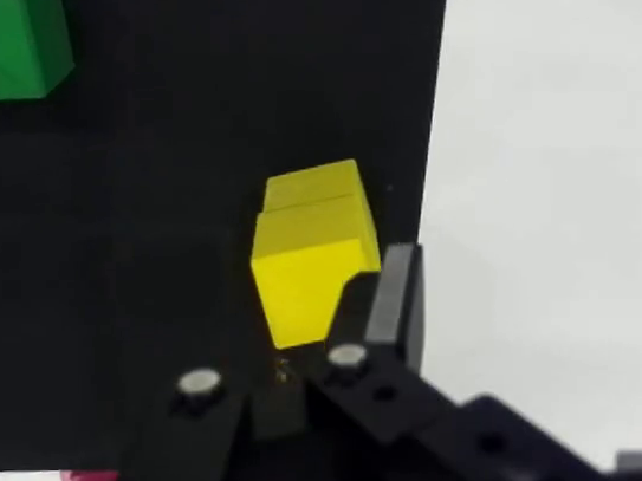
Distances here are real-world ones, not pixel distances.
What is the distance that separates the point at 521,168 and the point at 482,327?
111mm

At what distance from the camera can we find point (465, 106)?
1.528 ft

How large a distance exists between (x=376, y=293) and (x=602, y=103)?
36.3 centimetres

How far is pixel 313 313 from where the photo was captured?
0.395 m

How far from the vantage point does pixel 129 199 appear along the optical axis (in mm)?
487

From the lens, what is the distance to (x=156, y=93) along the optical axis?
18.07 inches

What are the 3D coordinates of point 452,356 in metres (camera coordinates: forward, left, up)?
(0.547, -0.083, -0.073)

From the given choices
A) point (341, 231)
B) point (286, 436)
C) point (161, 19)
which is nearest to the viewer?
point (286, 436)

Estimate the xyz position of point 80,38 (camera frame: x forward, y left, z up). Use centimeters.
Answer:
(44.5, 11.4, 9.9)

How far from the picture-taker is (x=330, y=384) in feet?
0.383

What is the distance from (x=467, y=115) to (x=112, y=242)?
0.204 m

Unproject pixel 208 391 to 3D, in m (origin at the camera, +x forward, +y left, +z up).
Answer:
(0.116, 0.014, -0.019)

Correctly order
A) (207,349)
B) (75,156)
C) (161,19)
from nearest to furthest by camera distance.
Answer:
(161,19) → (75,156) → (207,349)

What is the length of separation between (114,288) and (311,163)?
0.131 m

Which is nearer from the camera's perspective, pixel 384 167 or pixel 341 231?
pixel 341 231

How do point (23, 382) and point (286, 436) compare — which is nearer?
point (286, 436)

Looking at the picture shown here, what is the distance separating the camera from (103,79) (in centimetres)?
45.5

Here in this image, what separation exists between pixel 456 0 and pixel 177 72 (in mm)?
146

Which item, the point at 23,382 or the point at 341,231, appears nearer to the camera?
the point at 341,231

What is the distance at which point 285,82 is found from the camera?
1.498 ft

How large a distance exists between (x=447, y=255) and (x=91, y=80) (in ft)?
0.700

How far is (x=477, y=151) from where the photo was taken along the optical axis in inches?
18.86

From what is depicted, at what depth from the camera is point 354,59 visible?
0.451 meters
